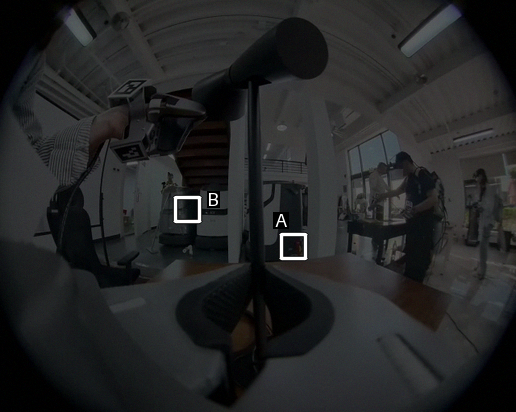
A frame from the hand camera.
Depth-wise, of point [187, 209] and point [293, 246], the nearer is point [293, 246].
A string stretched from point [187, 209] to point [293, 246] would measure one hundred eighty-nine centimetres.
